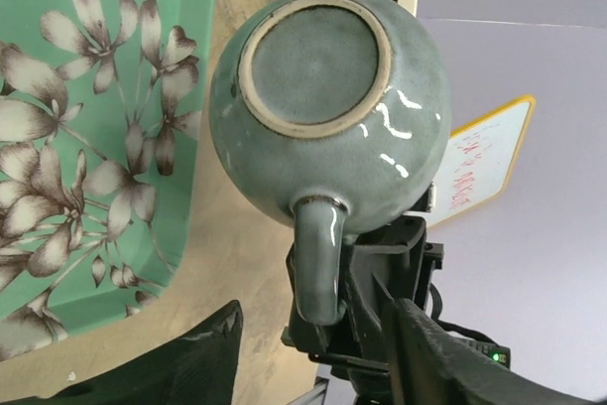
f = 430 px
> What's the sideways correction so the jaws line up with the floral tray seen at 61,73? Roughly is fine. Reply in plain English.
I'd say 123 mm left.
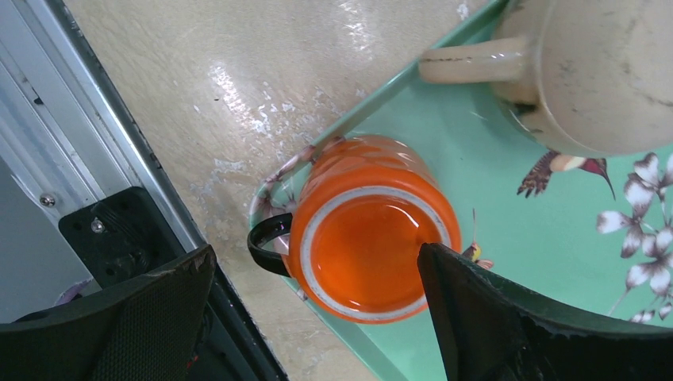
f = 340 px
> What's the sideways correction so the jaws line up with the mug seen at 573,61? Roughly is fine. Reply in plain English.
I'd say 99 mm right.
